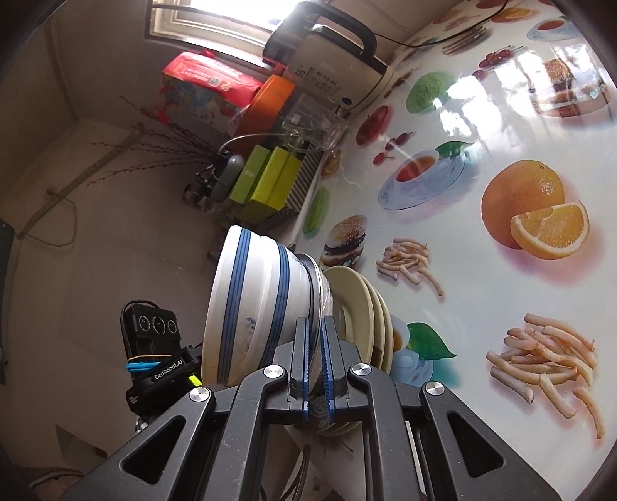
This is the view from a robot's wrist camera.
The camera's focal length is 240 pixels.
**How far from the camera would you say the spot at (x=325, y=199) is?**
38.6 cm

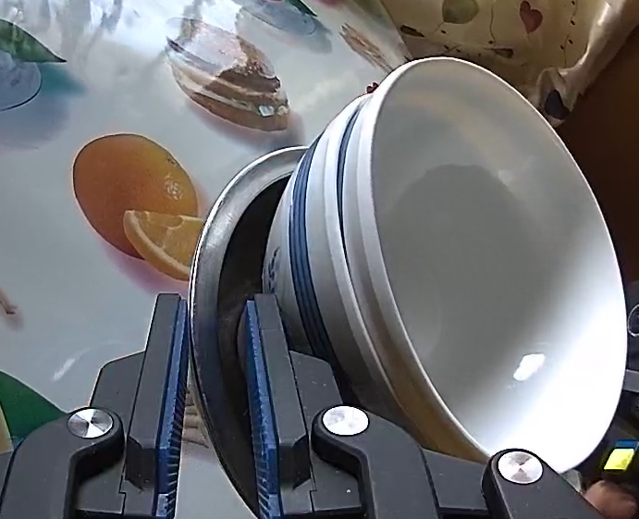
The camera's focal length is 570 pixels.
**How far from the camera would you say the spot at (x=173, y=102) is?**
28.3 cm

